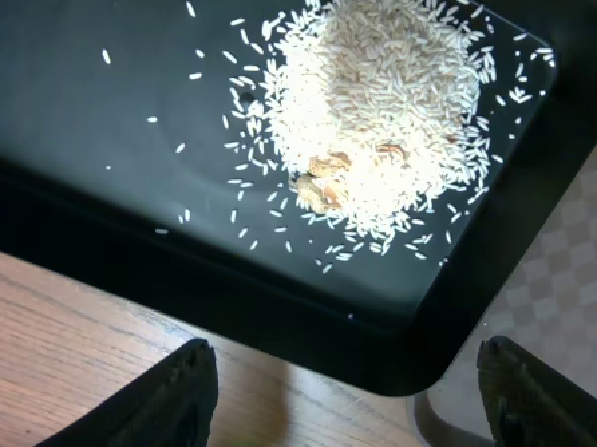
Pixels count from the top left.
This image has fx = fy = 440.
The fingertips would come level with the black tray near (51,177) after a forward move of 4.8 in.
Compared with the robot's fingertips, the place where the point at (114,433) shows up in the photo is lower.
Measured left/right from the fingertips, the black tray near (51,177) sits 5.6 in left.
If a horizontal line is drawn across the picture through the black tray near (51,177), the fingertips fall below it.
